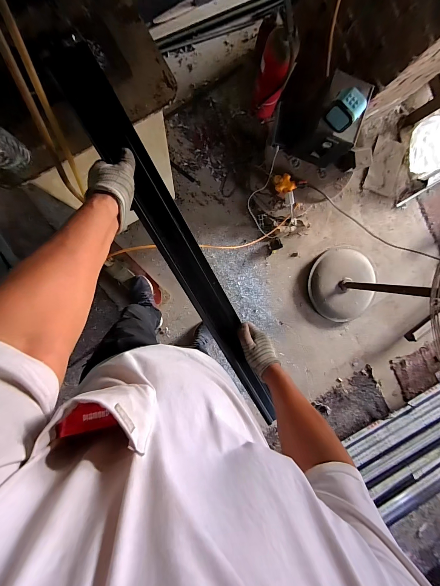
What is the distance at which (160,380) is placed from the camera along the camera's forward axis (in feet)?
1.140

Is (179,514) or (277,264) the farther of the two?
(277,264)

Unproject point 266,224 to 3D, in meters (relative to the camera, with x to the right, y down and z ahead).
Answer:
(0.248, -0.366, 1.391)

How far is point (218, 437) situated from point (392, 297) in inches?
61.43

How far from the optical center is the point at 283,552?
0.577ft

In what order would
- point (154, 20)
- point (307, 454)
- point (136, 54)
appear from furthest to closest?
1. point (154, 20)
2. point (136, 54)
3. point (307, 454)

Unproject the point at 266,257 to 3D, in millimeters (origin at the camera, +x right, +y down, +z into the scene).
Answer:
(253, -193, 1434)

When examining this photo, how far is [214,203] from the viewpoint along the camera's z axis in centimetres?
138.3

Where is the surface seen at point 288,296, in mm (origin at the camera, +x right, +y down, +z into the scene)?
(389, 22, 1476)

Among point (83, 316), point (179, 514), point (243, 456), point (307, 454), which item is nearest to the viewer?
point (179, 514)

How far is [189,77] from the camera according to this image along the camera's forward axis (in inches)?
51.88

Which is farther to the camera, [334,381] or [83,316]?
[334,381]

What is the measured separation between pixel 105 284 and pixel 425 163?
1.861 m

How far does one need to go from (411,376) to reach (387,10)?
1.760 meters

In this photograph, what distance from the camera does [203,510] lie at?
0.633ft

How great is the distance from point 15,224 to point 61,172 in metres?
1.063

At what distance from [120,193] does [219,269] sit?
1.048 m

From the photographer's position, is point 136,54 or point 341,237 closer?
point 136,54

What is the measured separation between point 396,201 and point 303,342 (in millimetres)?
978

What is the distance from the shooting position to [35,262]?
27.2cm

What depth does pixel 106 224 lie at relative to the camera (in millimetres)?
365

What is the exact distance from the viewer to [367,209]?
151.1 cm

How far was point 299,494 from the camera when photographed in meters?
0.233
